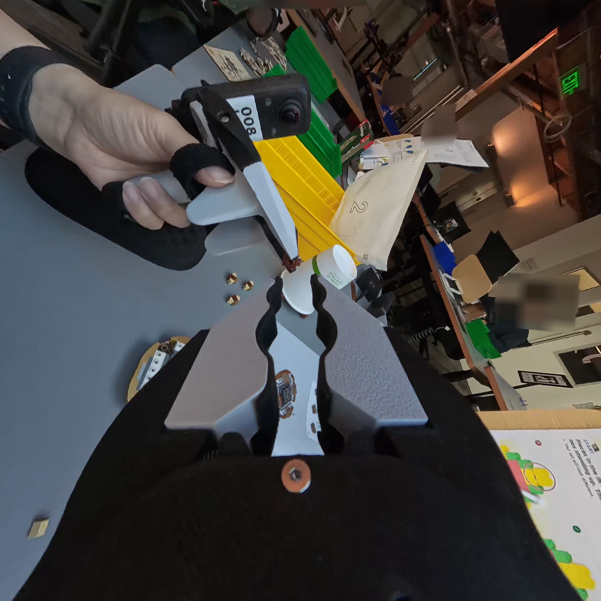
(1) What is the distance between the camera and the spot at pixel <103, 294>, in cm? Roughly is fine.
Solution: Close to 26 centimeters.
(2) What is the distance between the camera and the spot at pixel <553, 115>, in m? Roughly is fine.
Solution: Depth: 4.69 meters.
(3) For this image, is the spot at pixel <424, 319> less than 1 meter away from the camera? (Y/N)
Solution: N
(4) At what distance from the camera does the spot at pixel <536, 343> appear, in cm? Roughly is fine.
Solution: It's 367 centimeters away.
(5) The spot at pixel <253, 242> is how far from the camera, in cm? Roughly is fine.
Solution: 19 centimeters.
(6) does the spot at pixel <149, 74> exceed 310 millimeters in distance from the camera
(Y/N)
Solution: Y
